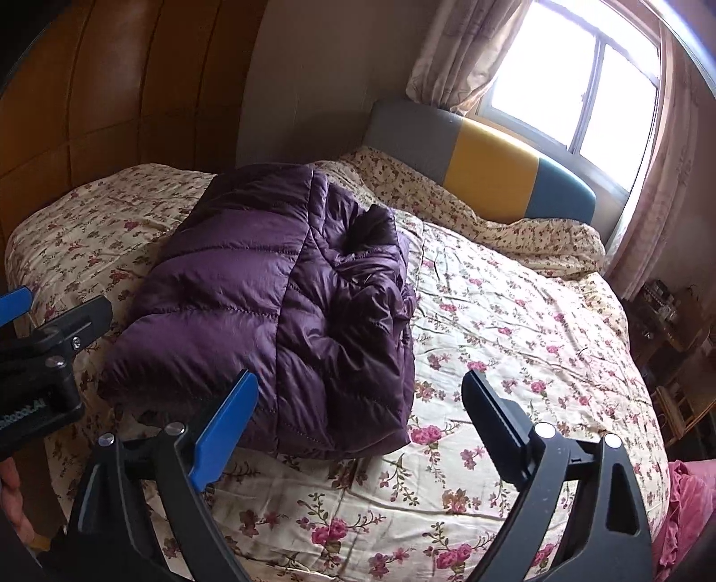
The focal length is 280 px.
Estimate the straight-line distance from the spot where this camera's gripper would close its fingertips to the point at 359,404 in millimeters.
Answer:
29

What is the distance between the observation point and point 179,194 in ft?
1.648

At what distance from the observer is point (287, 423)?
141 millimetres

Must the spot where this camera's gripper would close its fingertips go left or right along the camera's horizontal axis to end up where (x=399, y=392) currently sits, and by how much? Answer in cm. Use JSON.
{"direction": "right", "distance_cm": 2.4}

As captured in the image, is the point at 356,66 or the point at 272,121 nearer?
the point at 356,66

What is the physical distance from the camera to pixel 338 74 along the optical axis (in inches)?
40.78

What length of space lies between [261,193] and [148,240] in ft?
0.780

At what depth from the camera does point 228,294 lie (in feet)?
0.565

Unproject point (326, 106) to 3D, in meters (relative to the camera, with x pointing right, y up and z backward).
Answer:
(-0.159, 0.998, -1.162)

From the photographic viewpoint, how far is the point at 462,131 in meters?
0.951

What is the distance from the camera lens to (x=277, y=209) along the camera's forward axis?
27.9 centimetres

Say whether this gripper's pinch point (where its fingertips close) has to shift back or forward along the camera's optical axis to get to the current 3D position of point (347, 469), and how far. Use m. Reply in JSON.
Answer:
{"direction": "forward", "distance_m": 0.060}

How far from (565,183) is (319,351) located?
1349mm

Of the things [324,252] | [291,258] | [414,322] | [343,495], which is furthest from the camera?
[414,322]

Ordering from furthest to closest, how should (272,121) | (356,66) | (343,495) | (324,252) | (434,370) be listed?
(272,121)
(356,66)
(434,370)
(324,252)
(343,495)

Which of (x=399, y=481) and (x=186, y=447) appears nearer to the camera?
(x=186, y=447)

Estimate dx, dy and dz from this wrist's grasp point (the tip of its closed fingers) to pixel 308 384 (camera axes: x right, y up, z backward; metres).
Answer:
(-0.029, -0.011, -0.021)

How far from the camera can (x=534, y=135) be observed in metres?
1.046

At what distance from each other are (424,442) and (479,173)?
110.5cm

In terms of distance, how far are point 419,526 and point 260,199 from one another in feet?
1.160

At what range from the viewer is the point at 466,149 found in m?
0.970

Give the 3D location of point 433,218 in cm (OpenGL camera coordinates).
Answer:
(31.1, 33.7, -107.3)

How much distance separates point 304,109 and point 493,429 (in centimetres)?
154.4

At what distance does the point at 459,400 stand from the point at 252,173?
0.379 metres

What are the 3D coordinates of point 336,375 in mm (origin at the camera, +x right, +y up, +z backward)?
(-13, -44, -157)

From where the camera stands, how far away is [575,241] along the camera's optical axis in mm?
929

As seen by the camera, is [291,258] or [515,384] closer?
[291,258]
